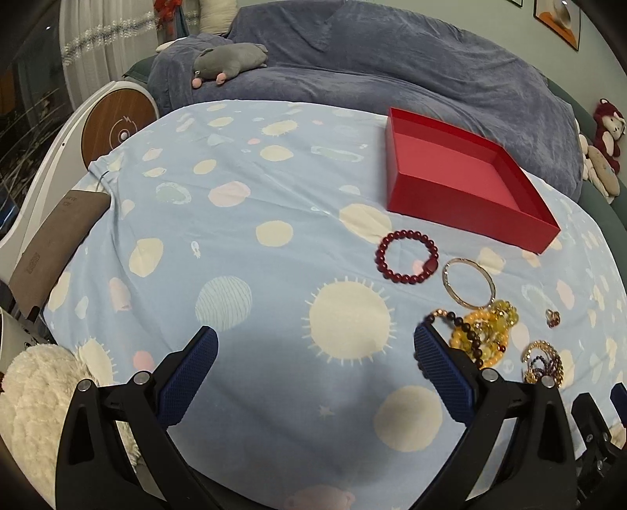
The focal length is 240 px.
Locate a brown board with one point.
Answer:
(55,246)

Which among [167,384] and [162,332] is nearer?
[167,384]

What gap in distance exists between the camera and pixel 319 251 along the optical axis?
0.680ft

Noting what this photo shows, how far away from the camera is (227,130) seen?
0.367 meters

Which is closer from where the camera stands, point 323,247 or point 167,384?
point 167,384

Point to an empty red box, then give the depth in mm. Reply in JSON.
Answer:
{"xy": [462, 184], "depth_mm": 298}

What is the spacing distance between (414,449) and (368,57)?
140.1cm

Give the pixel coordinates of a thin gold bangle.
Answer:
(468,282)

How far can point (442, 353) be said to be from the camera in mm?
81

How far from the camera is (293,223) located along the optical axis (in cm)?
22.6

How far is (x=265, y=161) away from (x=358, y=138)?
0.531ft

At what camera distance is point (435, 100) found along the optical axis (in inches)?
29.65

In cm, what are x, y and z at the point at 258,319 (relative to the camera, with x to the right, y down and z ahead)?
(-4.0, 4.7, 16.7)

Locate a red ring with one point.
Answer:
[553,317]

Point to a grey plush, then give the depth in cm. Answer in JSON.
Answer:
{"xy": [231, 61], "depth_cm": 78.1}

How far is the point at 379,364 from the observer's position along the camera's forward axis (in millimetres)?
150

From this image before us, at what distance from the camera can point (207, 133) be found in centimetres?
35.8

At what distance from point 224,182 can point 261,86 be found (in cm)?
81.0

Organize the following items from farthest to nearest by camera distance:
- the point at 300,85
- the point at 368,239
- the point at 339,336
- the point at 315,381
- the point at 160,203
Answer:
the point at 300,85
the point at 160,203
the point at 368,239
the point at 339,336
the point at 315,381

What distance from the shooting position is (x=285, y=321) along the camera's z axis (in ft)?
0.549

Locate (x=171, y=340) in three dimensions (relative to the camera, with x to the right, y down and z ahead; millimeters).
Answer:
(-106, 64, 149)

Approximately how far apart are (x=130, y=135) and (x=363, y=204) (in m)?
1.114

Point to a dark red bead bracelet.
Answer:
(408, 257)
